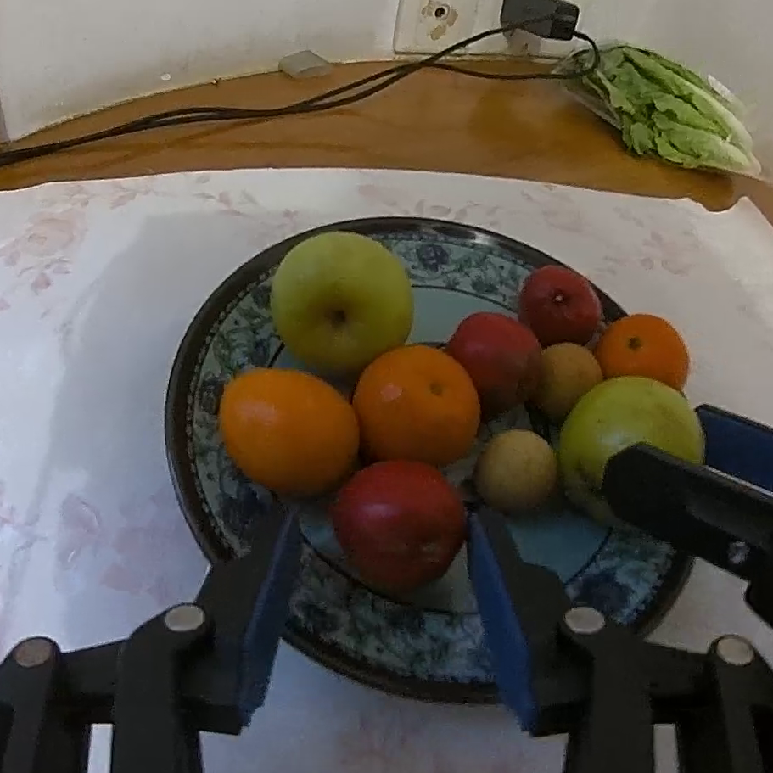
<question>Find the red apple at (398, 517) in the camera frame (x right, y down, z forward) and report its coordinates in centimeters.</question>
<answer>(0.4, 2.8, 11.0)</answer>
